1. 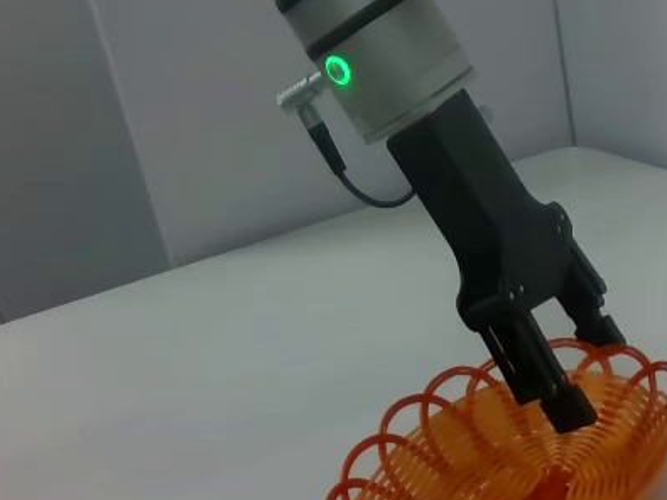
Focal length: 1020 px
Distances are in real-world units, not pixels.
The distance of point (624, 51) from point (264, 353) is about 416 millimeters.
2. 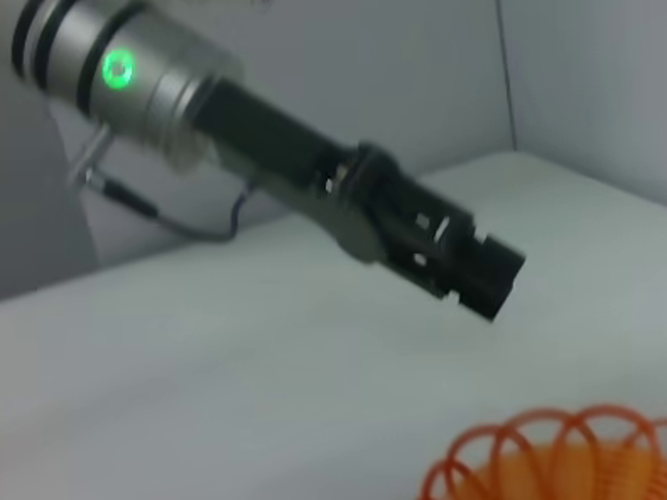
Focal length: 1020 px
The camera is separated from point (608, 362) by 557 millimeters.
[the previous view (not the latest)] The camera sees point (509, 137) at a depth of 957 millimeters.
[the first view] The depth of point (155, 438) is 589 millimeters.
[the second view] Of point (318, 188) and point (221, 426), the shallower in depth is point (318, 188).
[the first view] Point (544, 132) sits 965 millimeters from the camera.
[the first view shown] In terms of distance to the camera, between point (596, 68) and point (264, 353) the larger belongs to point (596, 68).
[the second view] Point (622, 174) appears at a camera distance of 817 millimeters.
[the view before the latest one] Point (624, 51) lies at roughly 853 millimeters from the camera.
